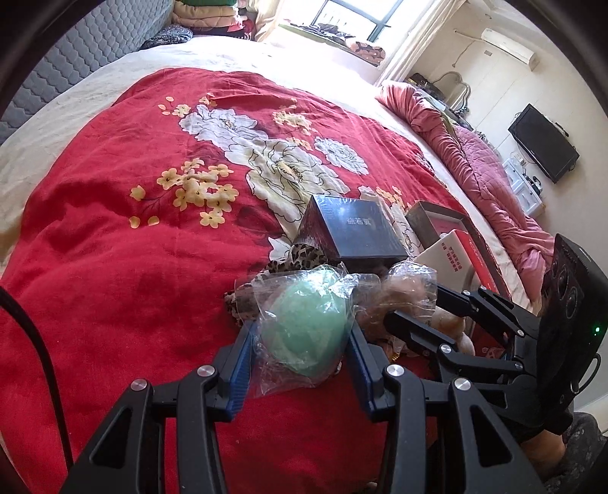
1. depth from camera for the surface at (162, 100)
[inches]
10.6 in
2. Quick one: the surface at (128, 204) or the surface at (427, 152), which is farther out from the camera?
the surface at (427, 152)
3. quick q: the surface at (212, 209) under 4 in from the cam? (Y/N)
N
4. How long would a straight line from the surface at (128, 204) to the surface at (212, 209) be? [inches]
3.5 in
